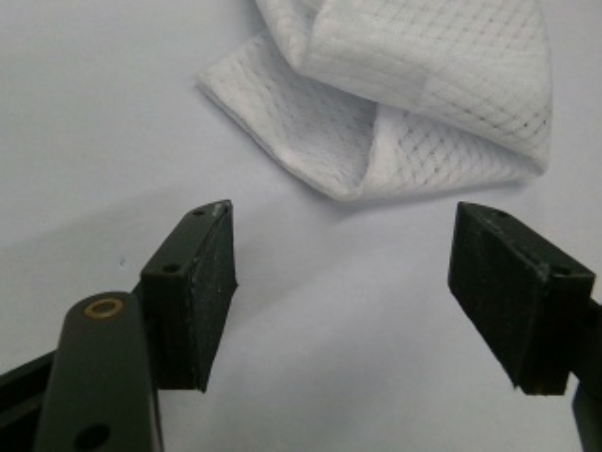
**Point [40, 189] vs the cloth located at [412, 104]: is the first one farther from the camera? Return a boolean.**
false

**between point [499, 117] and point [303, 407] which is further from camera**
point [499, 117]

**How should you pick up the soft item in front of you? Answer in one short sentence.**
Pinch a raised fold of the fabric gently and lift it slowly.

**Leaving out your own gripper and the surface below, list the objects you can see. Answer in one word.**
Cloth

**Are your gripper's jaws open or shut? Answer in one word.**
Open

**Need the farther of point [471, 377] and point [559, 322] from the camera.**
point [471, 377]

